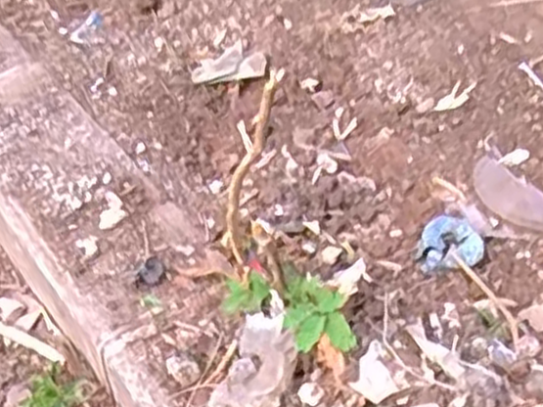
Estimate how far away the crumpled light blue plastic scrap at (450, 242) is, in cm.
69.7
